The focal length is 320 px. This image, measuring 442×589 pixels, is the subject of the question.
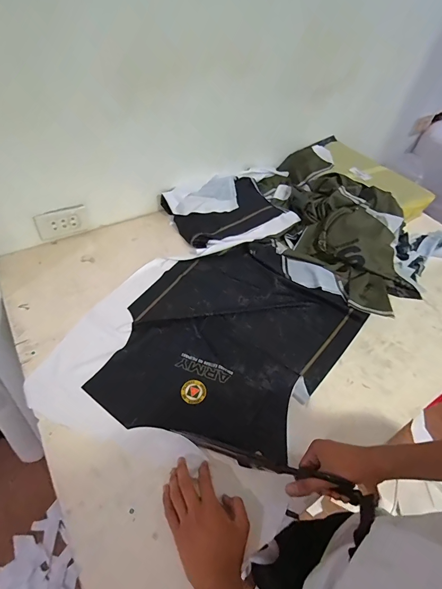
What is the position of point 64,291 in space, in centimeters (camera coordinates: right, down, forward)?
(-35.8, -0.8, 74.4)

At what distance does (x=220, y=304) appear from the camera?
2.445 ft

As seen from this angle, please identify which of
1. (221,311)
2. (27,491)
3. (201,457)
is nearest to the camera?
(201,457)

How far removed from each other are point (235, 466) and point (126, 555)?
190 mm

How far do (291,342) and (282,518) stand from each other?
1.037 feet

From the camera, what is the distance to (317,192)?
0.976 metres

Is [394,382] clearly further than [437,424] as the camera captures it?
No

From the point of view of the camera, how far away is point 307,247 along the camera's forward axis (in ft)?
2.838

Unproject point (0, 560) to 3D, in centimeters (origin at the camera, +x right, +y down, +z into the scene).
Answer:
(-70.8, 85.6, 104.3)

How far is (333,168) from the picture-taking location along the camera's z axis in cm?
106.1

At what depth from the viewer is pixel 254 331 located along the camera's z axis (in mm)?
701

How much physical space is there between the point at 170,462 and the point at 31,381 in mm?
294

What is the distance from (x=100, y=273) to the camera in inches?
31.00

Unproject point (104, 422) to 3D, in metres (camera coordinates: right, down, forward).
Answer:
(-0.199, 0.220, 0.556)

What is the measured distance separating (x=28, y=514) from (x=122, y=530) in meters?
0.952

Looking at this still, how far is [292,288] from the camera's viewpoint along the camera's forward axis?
792 millimetres

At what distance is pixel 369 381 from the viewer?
2.118ft

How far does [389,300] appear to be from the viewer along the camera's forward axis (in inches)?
30.97

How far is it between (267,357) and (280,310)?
0.138 meters

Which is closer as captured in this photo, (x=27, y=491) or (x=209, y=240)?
(x=209, y=240)

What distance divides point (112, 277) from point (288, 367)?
0.458 metres

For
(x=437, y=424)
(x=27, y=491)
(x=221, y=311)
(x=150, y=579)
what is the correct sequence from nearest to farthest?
(x=150, y=579) < (x=221, y=311) < (x=27, y=491) < (x=437, y=424)

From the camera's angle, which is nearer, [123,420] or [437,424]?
[123,420]
